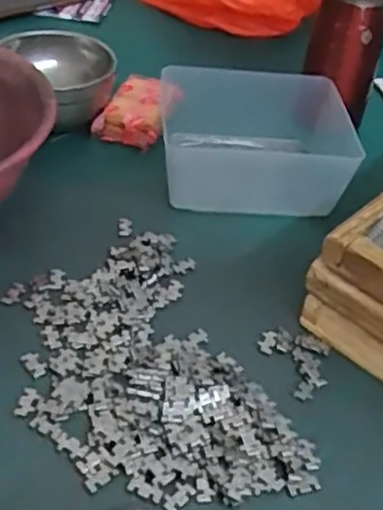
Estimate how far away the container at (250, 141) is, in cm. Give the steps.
Edge pixels: (164, 149), (364, 149)
Physical size ≈ 17.0 cm
Size in pixels = 364 - 164 = 200 px
Focal length ≈ 680 px
Distance from the camera = focal length * physical size / size in pixels = 680 * 17.0 / 200 = 57.8 cm
